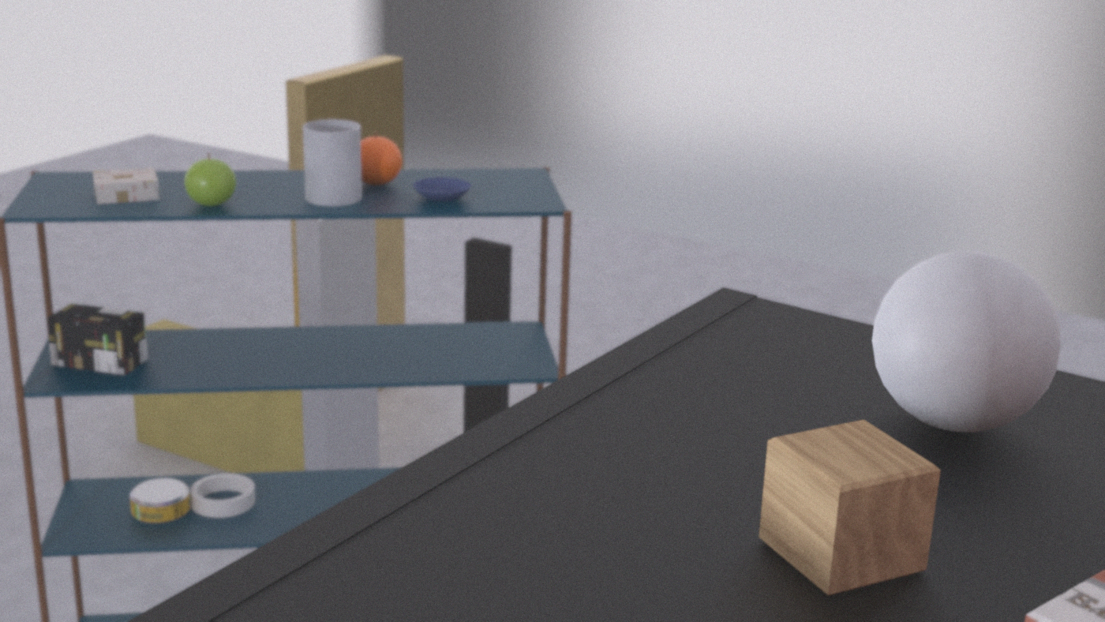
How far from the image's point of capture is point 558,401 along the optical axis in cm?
46.3

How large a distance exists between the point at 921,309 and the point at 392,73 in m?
3.21

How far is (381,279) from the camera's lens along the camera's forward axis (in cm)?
367.7

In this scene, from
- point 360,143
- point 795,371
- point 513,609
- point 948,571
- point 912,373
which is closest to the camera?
point 513,609

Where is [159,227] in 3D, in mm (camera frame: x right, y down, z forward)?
(-1397, -296, 5048)

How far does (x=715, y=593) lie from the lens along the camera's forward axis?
358mm

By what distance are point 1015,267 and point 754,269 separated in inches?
173.59

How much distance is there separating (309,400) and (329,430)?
7.6cm

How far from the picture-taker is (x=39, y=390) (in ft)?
6.34

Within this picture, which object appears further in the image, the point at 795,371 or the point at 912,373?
the point at 795,371

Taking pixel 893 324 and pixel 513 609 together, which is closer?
pixel 513 609

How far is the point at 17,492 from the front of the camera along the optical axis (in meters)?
3.21

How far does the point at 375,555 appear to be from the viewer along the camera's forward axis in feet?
1.22

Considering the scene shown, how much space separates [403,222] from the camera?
3713 mm

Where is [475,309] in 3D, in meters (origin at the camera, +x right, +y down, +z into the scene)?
(-0.181, -0.005, 3.338)

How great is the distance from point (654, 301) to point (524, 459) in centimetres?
408.3

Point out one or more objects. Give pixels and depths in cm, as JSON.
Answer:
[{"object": "cube", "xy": [848, 505], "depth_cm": 34.9}]

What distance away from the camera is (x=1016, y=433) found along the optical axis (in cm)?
45.1
